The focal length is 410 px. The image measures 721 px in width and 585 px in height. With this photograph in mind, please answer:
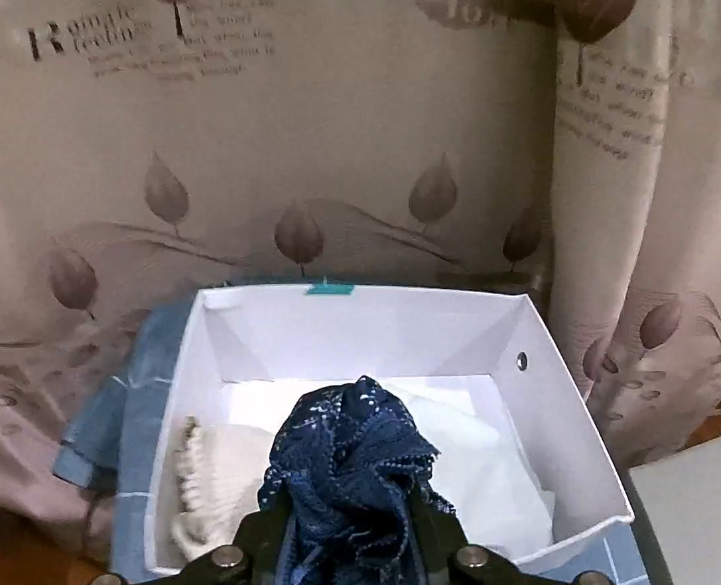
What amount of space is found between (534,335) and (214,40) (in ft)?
1.26

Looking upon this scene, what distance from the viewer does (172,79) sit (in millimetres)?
311

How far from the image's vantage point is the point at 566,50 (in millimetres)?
259

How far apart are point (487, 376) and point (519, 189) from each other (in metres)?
0.22

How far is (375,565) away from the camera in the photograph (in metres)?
0.09

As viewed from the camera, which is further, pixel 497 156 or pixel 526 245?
pixel 526 245

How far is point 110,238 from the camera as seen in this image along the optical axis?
1.346 ft

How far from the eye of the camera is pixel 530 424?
1.101 feet

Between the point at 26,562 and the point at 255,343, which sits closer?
the point at 255,343

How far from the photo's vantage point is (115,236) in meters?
0.41

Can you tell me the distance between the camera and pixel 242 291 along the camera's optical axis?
320 mm

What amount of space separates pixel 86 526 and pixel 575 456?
0.66 m

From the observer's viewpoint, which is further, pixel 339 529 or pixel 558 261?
pixel 558 261

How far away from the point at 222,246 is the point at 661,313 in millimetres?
548

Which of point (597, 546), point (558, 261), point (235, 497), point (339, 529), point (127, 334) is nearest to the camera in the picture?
point (339, 529)

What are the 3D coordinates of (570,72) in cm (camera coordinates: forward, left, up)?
(26.2, -16.6, 18.5)

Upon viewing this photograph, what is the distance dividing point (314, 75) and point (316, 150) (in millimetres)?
80

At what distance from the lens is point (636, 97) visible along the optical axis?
0.717 feet

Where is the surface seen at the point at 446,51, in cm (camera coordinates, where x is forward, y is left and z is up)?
(32.1, -7.7, 22.5)

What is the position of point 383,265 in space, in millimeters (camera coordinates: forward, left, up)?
(509, -28, 34)

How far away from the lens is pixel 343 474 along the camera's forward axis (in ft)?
0.33

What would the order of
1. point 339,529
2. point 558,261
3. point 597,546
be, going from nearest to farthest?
point 339,529
point 597,546
point 558,261

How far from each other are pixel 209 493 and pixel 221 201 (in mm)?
325
